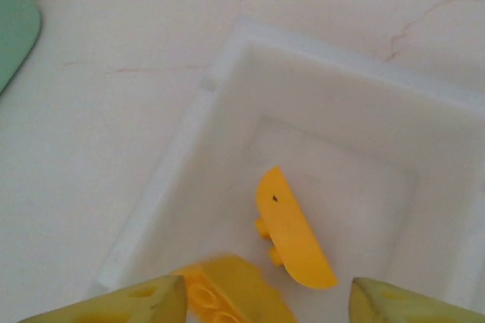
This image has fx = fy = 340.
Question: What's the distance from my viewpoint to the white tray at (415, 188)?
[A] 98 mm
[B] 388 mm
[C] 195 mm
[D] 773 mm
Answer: C

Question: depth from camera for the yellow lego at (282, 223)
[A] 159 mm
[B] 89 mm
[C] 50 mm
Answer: A

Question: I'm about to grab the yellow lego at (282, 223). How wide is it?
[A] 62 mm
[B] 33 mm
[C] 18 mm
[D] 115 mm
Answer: C

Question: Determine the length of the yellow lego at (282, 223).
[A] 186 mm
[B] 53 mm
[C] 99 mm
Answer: B

